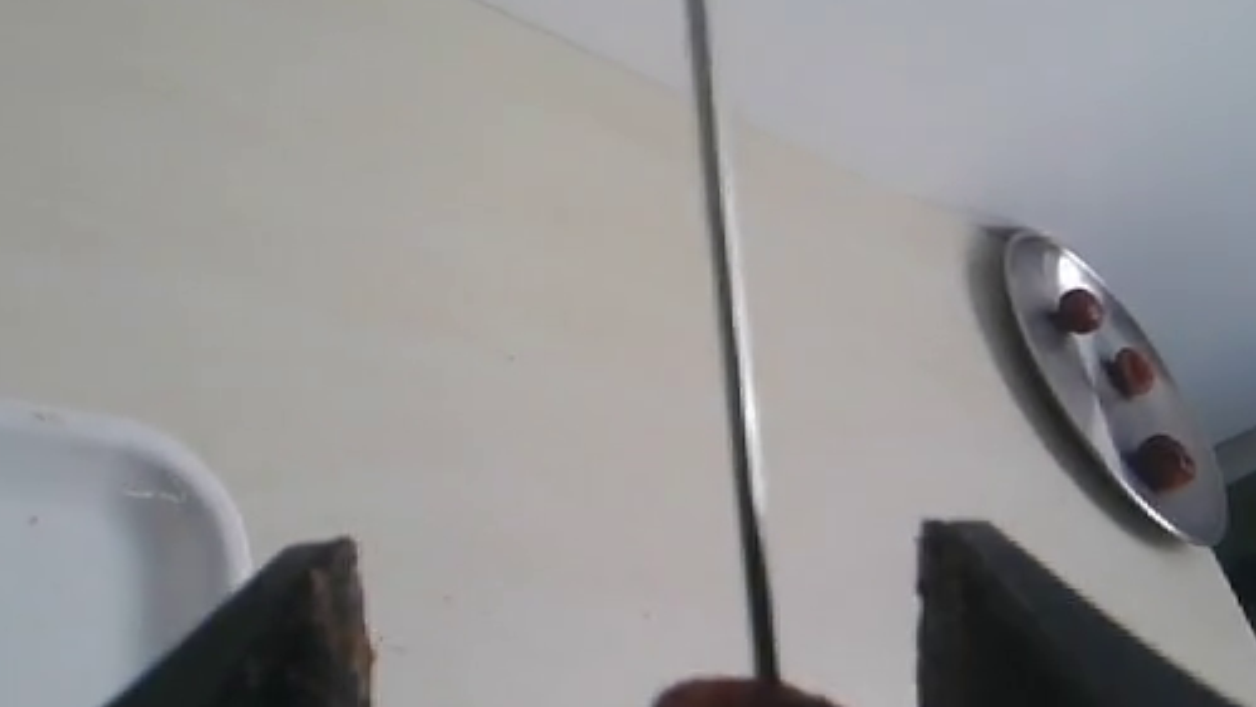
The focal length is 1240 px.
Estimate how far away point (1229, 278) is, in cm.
93.5
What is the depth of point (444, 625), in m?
0.318
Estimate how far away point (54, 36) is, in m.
0.331
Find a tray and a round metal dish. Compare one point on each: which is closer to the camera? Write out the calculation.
Tray: at (16, 554), depth ≈ 25.0 cm
Round metal dish: at (1108, 421), depth ≈ 74.3 cm
Comparison: 25.0 < 74.3
Closer: tray
